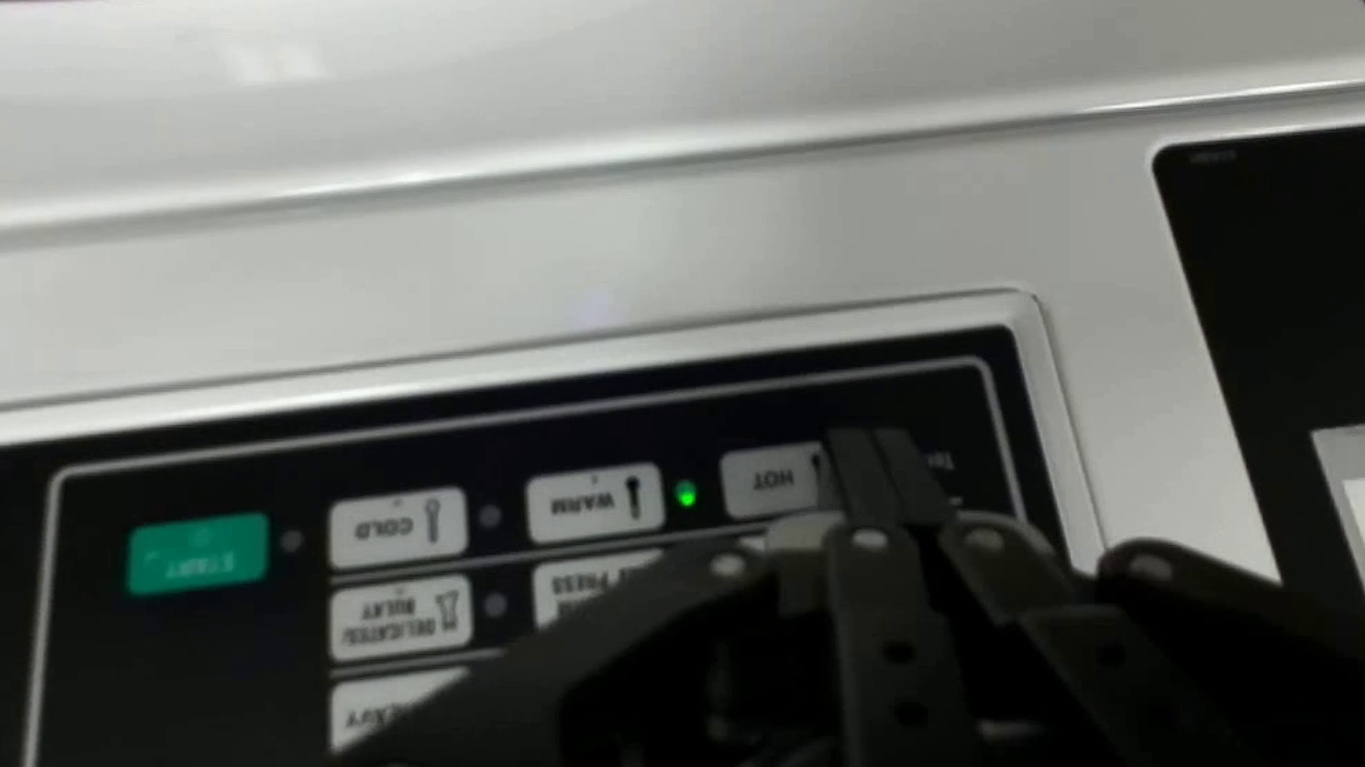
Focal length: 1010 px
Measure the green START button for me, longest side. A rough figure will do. It's 1 inch long.
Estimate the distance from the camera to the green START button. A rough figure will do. It's about 7 inches away.
